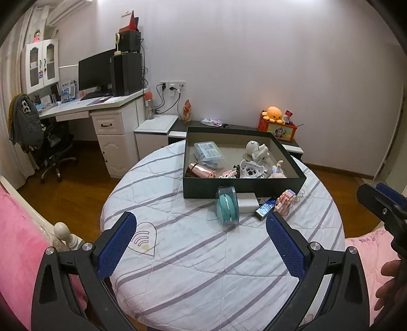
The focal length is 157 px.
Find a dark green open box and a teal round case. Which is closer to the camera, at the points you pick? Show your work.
Dark green open box: at (244, 187), depth ≈ 30.2 cm
Teal round case: at (227, 209), depth ≈ 25.7 cm
Comparison: 25.7 < 30.2
Closer to the camera: teal round case
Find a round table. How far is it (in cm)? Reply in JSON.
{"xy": [203, 267], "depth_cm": 20.1}
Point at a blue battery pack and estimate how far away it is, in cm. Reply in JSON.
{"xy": [264, 210], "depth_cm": 28.2}
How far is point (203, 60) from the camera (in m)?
1.161
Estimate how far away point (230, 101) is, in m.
1.364
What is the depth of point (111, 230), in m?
0.079
